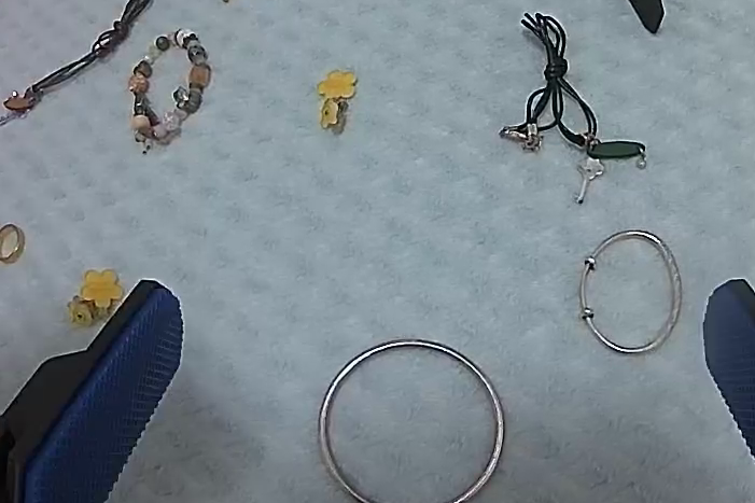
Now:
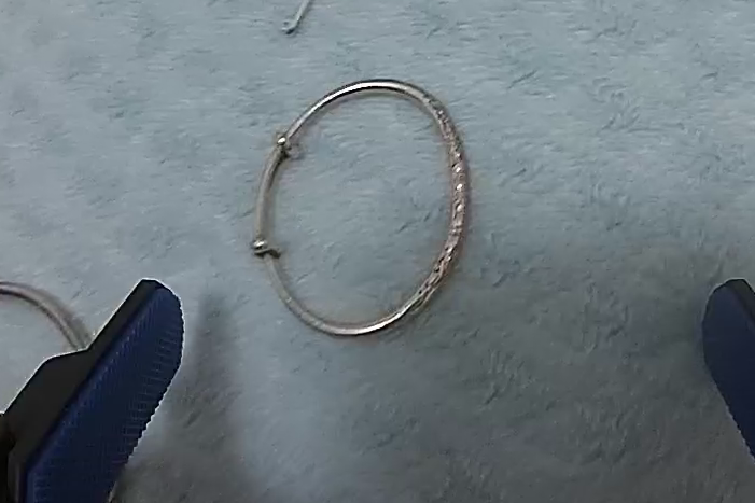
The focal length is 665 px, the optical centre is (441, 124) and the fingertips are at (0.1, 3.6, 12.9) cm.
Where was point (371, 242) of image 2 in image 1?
[637, 311]
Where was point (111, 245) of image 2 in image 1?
[490, 316]
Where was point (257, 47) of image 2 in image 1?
[560, 209]
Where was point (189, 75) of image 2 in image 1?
[522, 223]
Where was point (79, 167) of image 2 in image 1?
[456, 273]
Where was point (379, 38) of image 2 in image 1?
[628, 208]
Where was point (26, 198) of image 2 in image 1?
[414, 291]
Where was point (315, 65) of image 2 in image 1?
[595, 221]
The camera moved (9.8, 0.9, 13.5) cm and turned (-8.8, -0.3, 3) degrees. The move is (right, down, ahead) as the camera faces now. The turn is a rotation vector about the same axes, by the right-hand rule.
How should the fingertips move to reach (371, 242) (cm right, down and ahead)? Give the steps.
Match in image 1: (637, 311)
Lens distortion: too large to triangulate
Depth ≈ 12.7 cm
Right of the camera = (x - centre x) * depth / focal length = (371 - 441) * 12.7 / 665 = -1.3 cm
Down from the camera = (y - centre y) * depth / focal length = (242 - 124) * 12.7 / 665 = 2.3 cm
Offset = (right, down, depth) - fingertips = (-1.3, 2.3, 12.7) - (0.1, 3.6, 12.9) = (-1.4, -1.3, -0.2) cm
Would closing now pinch that exact spot? maybe
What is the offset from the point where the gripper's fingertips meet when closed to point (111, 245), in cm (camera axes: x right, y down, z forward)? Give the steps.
Match in image 1: (490, 316)
Lens distortion: too large to triangulate
Depth ≈ 13.5 cm
Right of the camera ≈ -7.5 cm
Down from the camera ≈ 2.7 cm
Offset = (right, down, depth) - fingertips = (-7.5, 2.7, 13.5) - (0.1, 3.6, 12.9) = (-7.6, -0.9, 0.6) cm
Would closing now pinch that exact spot? no
